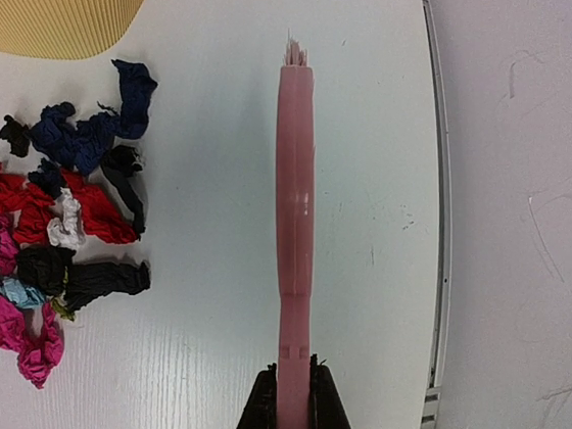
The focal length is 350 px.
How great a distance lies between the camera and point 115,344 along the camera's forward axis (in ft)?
0.923

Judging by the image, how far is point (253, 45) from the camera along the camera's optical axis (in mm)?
363

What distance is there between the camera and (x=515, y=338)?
0.296 metres

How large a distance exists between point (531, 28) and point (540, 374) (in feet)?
1.231

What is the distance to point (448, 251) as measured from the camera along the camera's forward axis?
40.5 centimetres

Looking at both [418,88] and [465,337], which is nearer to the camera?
[465,337]

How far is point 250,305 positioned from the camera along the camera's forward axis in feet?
1.056

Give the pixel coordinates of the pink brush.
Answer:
(294,215)

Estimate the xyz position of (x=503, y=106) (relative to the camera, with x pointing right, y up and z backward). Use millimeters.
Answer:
(255, 126, -345)

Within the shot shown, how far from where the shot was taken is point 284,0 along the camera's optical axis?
386 millimetres

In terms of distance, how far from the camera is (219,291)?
31.5cm

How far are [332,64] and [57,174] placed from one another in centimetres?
32.1

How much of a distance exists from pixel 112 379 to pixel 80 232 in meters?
0.139

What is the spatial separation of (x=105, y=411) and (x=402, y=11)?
0.621 metres

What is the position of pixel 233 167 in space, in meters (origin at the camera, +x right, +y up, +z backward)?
(-0.051, 0.046, -0.337)

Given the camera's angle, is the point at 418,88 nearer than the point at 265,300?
No

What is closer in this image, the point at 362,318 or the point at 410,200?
the point at 362,318

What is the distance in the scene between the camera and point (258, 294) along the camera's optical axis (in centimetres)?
32.6
